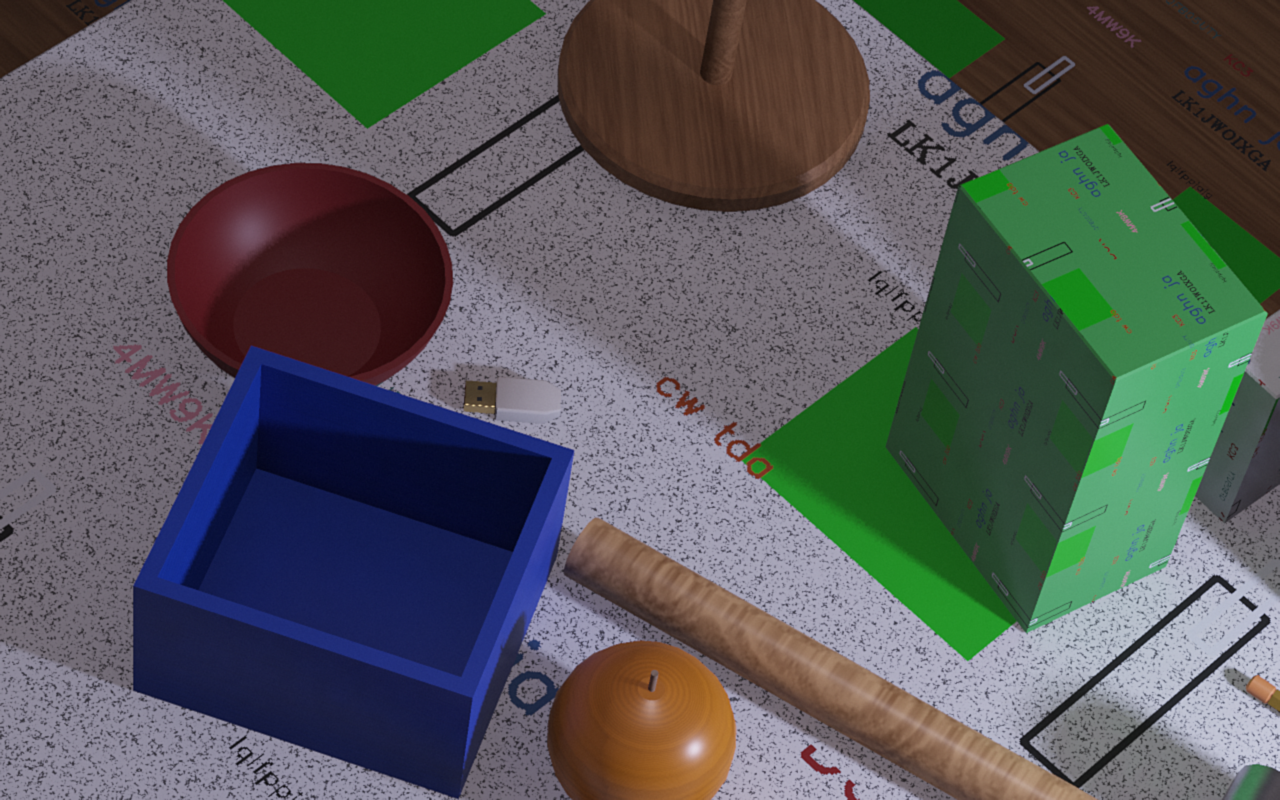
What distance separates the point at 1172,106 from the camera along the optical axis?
8.789ft

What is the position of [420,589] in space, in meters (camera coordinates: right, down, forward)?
(-0.081, 0.070, 1.359)

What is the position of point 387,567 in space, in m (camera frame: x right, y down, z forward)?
(-0.093, 0.062, 1.363)

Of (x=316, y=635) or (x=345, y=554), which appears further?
(x=345, y=554)

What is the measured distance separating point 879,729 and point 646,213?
263 mm

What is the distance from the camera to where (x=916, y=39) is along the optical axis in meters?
2.690

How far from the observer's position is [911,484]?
1416mm

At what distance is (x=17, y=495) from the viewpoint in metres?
1.367

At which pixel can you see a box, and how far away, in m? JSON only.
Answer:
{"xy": [1070, 375], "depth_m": 1.279}

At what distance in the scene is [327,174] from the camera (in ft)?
4.688

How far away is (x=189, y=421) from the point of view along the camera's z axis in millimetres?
1396

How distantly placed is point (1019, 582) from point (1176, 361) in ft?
0.447

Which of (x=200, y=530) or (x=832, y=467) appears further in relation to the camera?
(x=832, y=467)

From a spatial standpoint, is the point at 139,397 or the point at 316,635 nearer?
the point at 316,635

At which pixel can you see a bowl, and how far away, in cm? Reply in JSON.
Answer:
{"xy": [310, 271], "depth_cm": 144.0}

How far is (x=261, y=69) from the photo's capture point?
4.935 feet

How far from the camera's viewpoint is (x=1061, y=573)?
4.443ft

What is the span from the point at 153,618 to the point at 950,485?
0.308 m

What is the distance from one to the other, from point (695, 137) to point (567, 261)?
77 millimetres
